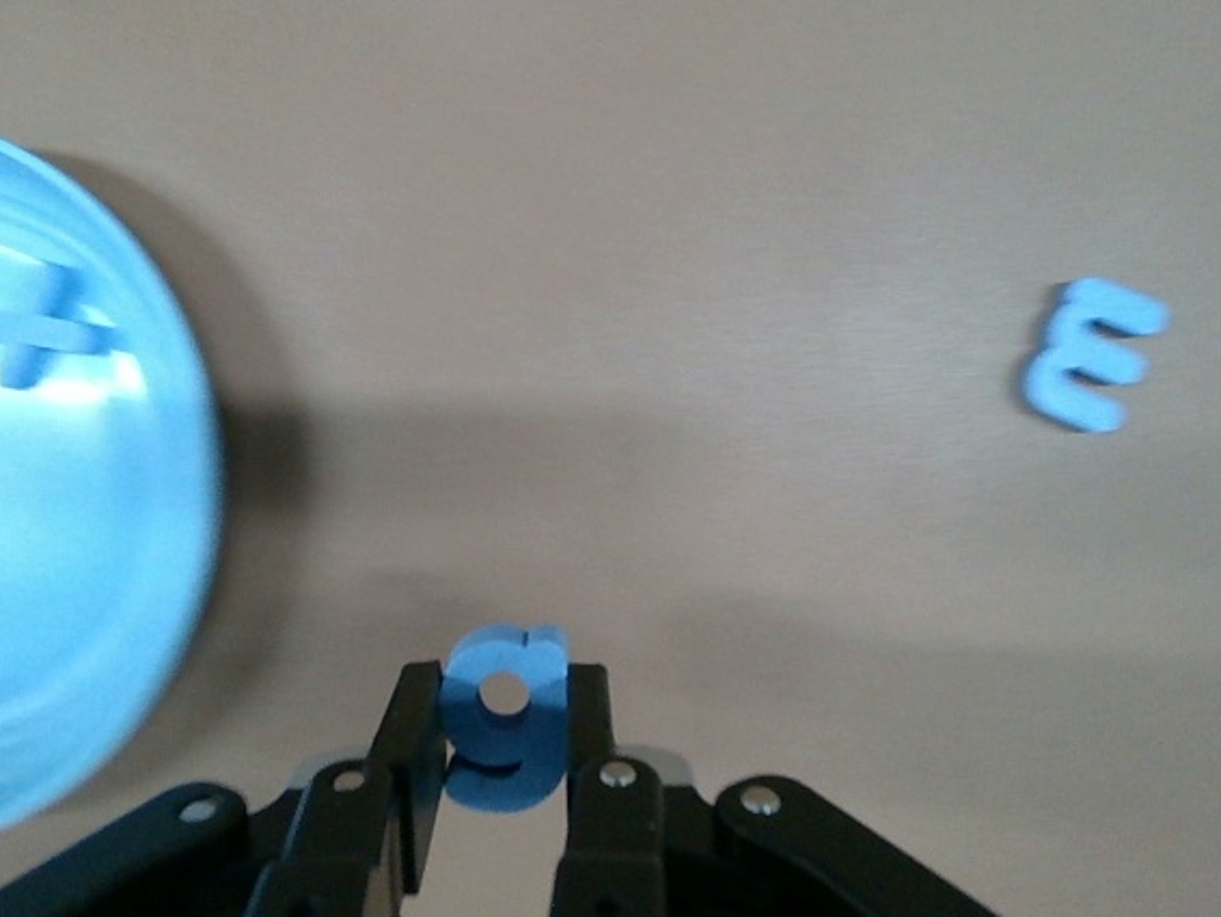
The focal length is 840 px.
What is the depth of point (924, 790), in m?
0.224
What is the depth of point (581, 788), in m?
0.114
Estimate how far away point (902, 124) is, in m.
0.224
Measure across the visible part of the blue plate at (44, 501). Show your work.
Real span ≈ 15.9 cm
Opposite edges: (43, 162), (43, 805)
Span in the image = 805 − 162 = 643 px
